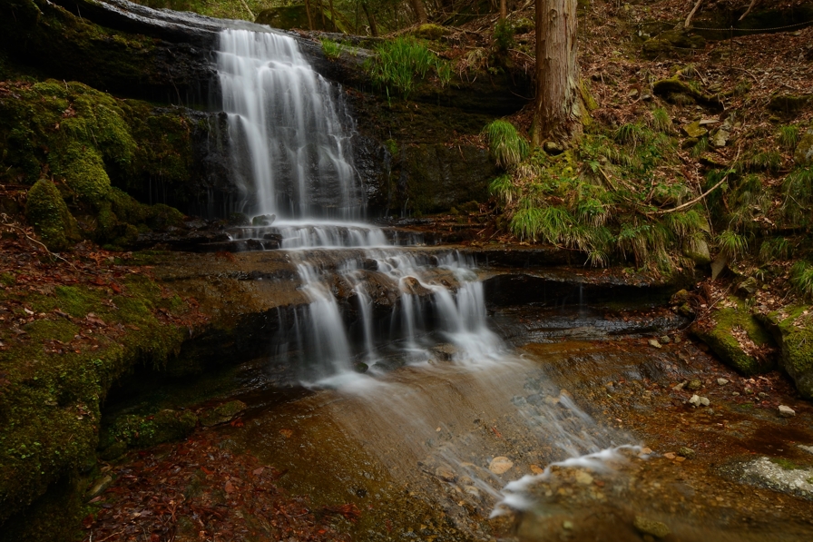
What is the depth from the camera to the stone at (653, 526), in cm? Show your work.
Opposite edges: (633, 521), (669, 532)
Physical size parallel to the image plane: about 26.0 cm
Size in pixels = sqrt((669 - 633)^2 + (532 - 521)^2) = 38 px
Focal length: about 450 px
Distance from the camera = focal length * physical size / size in pixels = 450 * 26.0 / 38 = 307.9 cm
